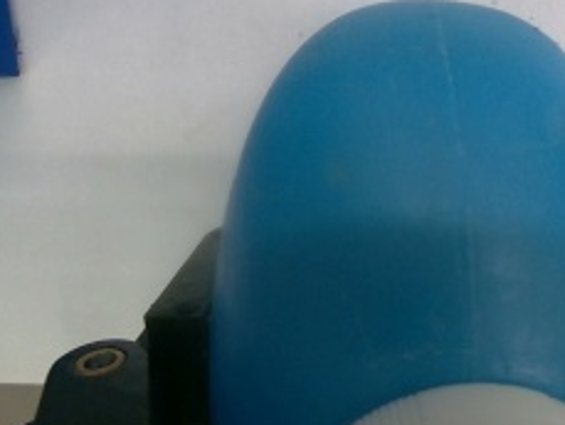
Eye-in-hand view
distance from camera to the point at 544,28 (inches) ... 7.9
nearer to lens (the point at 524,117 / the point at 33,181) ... point at 524,117
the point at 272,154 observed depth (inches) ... 3.2
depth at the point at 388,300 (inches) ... 2.6
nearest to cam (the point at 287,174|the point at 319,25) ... point at 287,174
